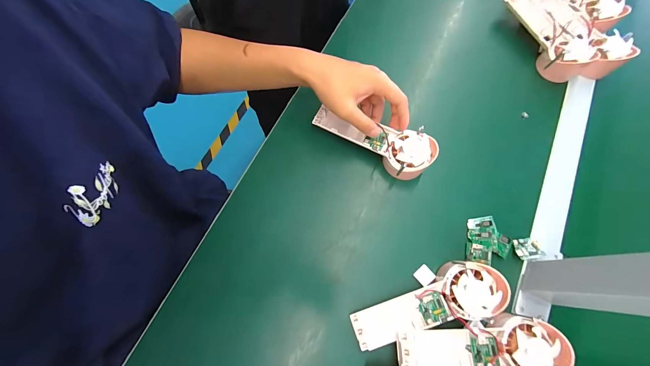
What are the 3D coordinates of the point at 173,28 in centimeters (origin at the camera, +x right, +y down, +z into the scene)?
(-19.1, -19.4, 34.6)

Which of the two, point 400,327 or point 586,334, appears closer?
point 400,327

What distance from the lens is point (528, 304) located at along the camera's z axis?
1.148ft

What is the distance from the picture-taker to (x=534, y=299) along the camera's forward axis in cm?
34.9

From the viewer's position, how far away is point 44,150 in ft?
0.71

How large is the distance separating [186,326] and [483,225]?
467mm

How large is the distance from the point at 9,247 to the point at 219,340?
304mm

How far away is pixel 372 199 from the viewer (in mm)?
422

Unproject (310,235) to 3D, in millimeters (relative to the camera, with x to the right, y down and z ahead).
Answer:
(-27, 96, 506)

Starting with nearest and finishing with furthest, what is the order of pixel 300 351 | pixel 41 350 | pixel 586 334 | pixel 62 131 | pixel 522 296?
pixel 62 131 → pixel 41 350 → pixel 522 296 → pixel 300 351 → pixel 586 334

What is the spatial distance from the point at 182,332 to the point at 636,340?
893 mm

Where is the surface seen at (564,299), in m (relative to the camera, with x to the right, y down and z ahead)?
(0.267, 0.130, 0.306)

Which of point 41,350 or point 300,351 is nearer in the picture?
point 41,350

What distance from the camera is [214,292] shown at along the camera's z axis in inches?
18.51

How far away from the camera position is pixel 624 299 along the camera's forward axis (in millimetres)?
239

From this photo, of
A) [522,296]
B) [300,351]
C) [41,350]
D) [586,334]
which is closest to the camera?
[41,350]

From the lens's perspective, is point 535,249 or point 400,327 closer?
point 400,327

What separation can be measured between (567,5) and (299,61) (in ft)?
1.64

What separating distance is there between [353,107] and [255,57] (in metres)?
0.14

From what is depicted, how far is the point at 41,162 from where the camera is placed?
21.5cm

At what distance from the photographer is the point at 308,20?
47.6 cm

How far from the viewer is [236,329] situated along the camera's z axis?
1.476 ft
